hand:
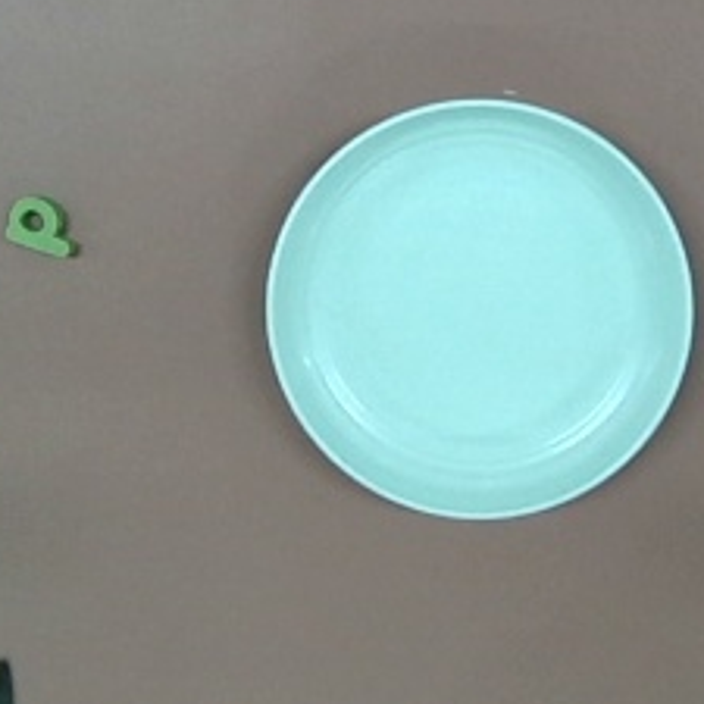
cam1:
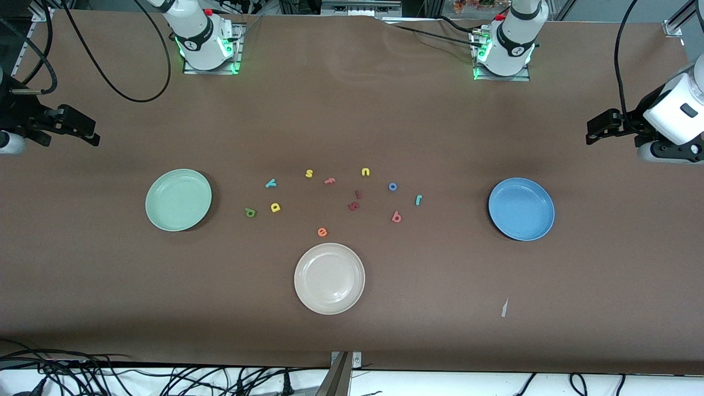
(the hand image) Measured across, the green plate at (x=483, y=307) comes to 19.9 centimetres.
